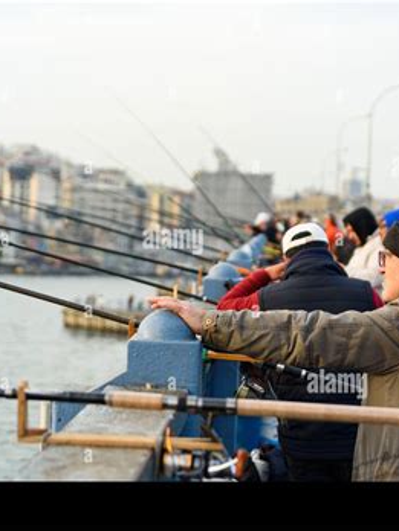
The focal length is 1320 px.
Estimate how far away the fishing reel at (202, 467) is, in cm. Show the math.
Edges: (163, 465), (242, 465)
Actual size ≈ 20.6 cm
Size in pixels = 242 - 163 = 79 px
Distance from the camera = focal length · actual size / size in pixels = 1320 · 20.6 / 79 = 344.2 cm
